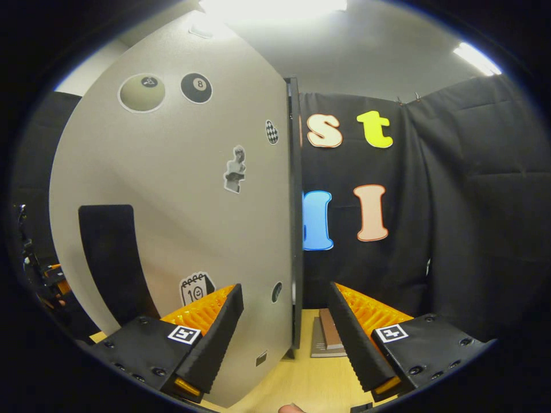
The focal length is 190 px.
Input: From the camera's point of view, which is nearer: pixel (x=384, y=110) or pixel (x=267, y=254)?
Output: pixel (x=267, y=254)
Input: What's the range from the camera to pixel (x=353, y=174), in cm?
Output: around 77.8 centimeters
Input: How far away from the viewer does pixel (x=324, y=300) sit, in cm?
Output: around 76.4 centimeters
Input: Is pixel (x=353, y=252) less than 50 centimeters from the camera?
Output: no
Input: What depth would a depth sensor at the camera report for pixel (x=160, y=324), in cm?
Output: around 6.5 centimeters
Input: What's the camera depth reading for pixel (x=265, y=94), in cm?
Output: around 26.8 centimeters
Input: Say how far pixel (x=353, y=252) is from pixel (x=324, y=300). In cm, please.
Output: around 30.4 centimeters
